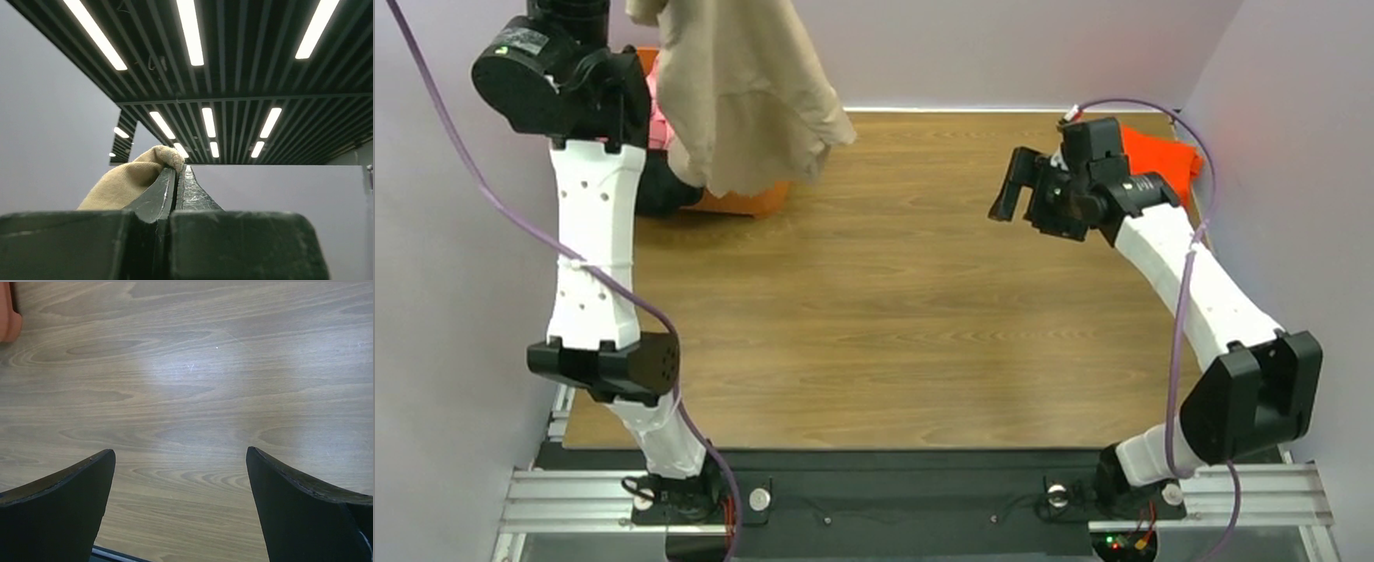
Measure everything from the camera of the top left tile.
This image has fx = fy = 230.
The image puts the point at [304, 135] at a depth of 3.1 m.
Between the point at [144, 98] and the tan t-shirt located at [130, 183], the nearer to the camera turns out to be the tan t-shirt located at [130, 183].
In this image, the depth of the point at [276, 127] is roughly 3.1 m.
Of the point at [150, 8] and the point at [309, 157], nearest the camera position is the point at [150, 8].
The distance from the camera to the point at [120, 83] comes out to 2.5 m.
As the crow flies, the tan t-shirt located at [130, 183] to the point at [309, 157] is 4.1 m.
